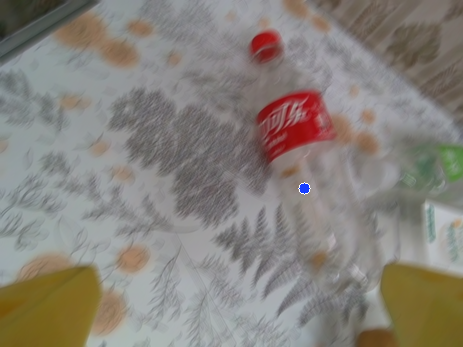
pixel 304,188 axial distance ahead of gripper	13cm
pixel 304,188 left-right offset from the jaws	right: 5cm
